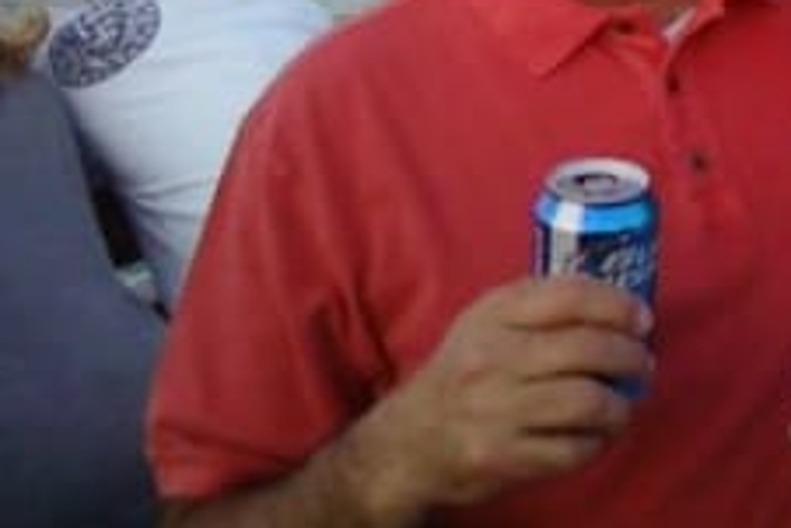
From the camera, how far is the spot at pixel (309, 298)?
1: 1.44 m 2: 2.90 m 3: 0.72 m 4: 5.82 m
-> 1: 1.44 m
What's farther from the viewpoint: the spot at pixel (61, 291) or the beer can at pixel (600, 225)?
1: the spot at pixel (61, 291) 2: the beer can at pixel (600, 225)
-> 1: the spot at pixel (61, 291)
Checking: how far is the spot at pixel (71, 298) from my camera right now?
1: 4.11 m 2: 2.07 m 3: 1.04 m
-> 2: 2.07 m
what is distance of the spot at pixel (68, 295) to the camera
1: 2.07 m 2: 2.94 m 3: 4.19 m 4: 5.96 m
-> 1: 2.07 m
